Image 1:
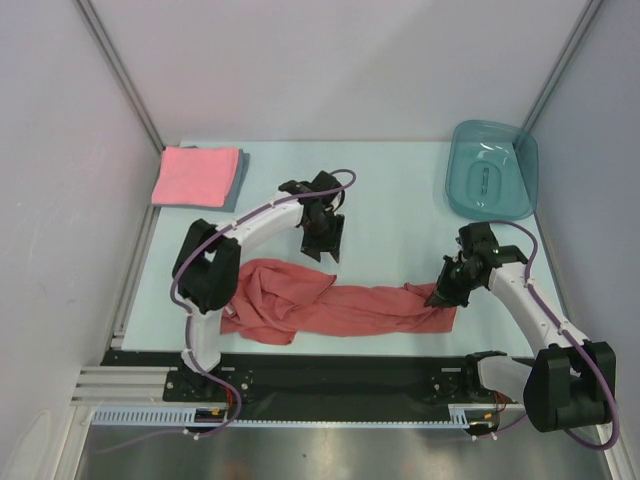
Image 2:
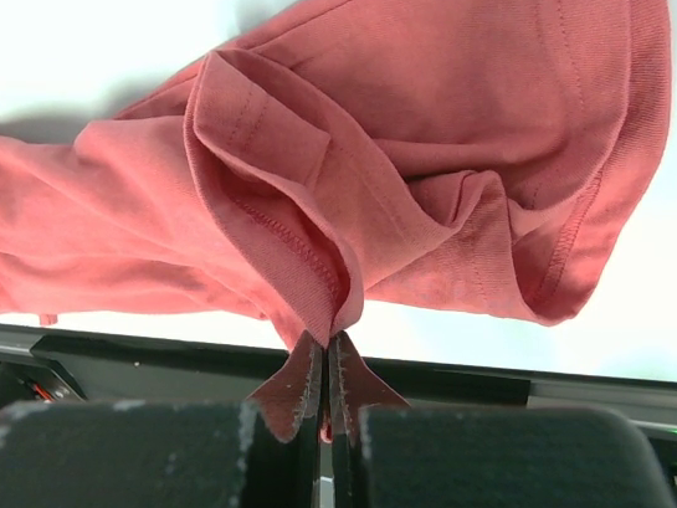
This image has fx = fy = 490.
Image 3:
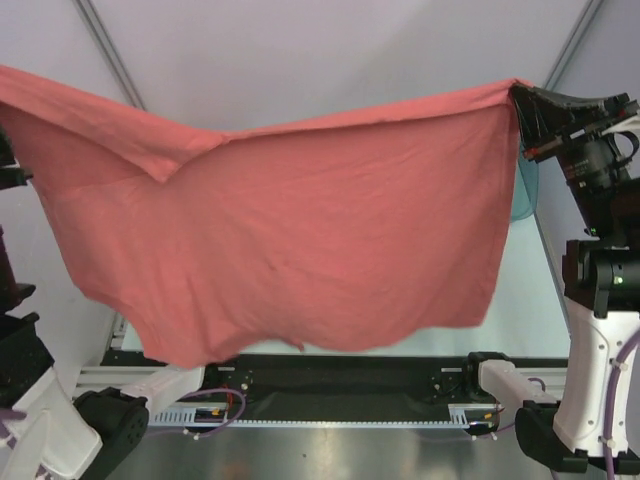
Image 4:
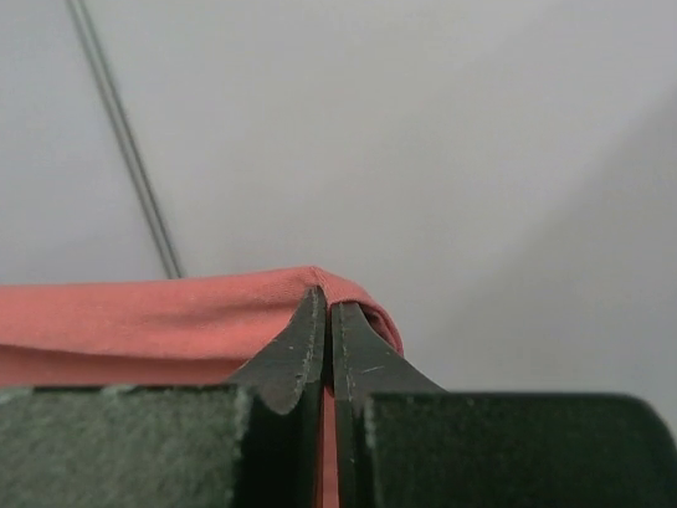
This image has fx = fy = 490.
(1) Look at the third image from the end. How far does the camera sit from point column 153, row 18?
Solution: Close to 19.0 centimeters.
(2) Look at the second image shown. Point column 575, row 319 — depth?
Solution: The camera is 20.0 centimeters from point column 575, row 319.
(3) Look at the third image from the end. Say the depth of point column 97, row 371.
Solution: Somewhere near 46.7 centimeters.
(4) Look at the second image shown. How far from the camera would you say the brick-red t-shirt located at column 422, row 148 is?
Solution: That's 17.0 centimeters.
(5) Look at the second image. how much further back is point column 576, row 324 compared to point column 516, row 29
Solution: Around 6.4 centimeters deeper.
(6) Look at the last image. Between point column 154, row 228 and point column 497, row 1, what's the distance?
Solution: About 74.5 centimeters apart.
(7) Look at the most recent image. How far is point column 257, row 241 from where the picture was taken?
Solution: Roughly 86.9 centimeters from the viewpoint.
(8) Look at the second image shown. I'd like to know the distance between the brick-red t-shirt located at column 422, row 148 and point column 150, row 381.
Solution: It comes to 36.0 centimeters.
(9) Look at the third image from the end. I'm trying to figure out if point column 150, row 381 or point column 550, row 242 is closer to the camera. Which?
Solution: Closer: point column 550, row 242
